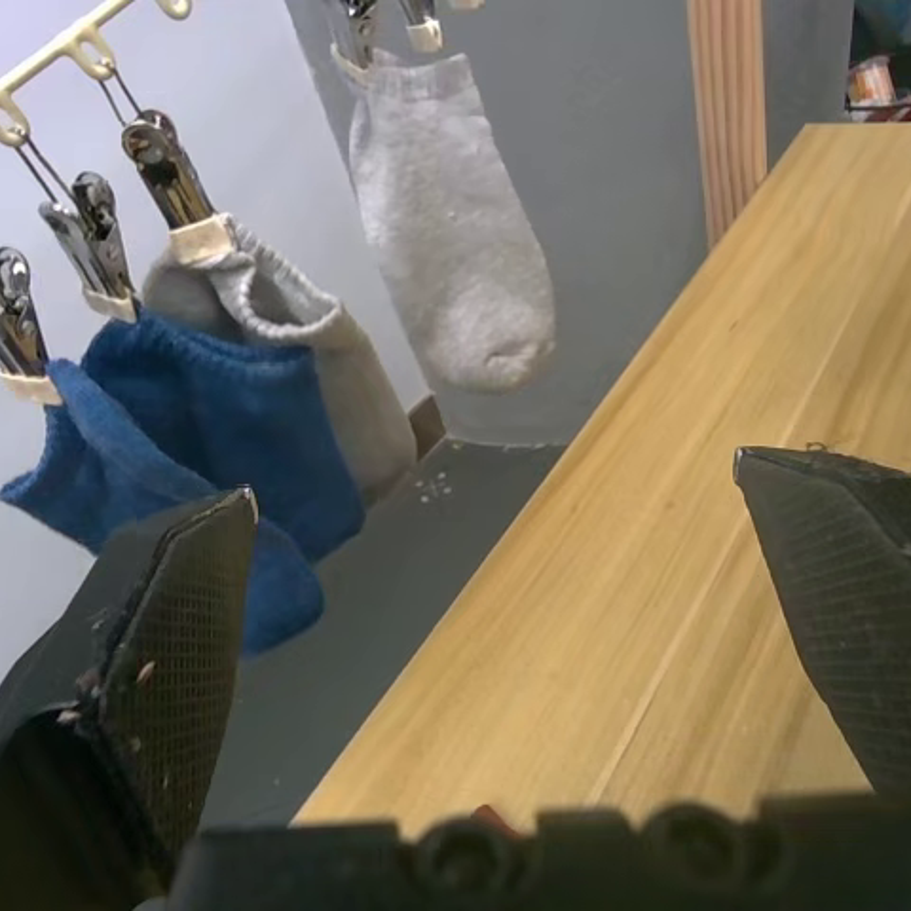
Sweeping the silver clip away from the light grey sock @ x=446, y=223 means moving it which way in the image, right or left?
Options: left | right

left

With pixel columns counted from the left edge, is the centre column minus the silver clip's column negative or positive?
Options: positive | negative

positive

